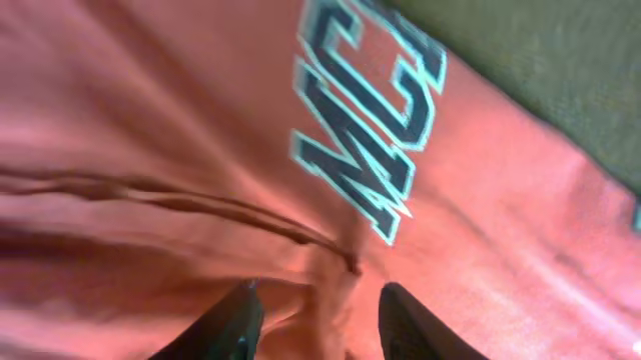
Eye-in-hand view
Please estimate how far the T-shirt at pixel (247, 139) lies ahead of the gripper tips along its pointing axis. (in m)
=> Roughly 0.033 m.
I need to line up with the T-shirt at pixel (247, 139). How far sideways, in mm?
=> Maybe 24 mm left.
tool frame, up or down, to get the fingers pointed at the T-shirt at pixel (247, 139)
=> The gripper should go up.
